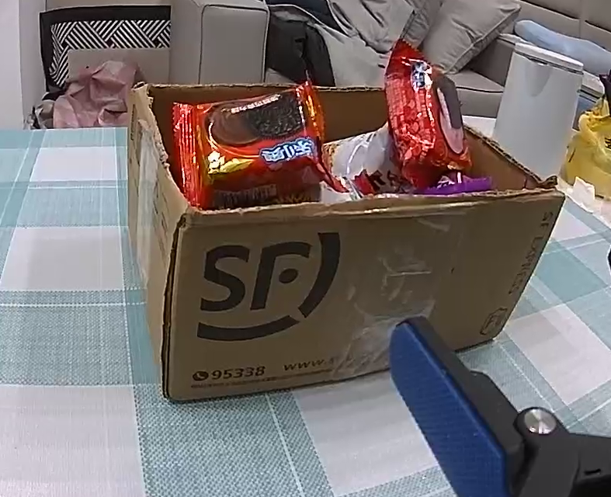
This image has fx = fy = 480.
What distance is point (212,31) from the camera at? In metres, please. 1.162
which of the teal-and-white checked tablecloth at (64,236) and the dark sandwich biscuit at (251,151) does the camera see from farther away teal-and-white checked tablecloth
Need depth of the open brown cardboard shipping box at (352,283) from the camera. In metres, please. 0.192
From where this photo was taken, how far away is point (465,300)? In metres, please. 0.235
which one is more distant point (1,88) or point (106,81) point (106,81)
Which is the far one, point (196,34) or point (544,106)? point (196,34)
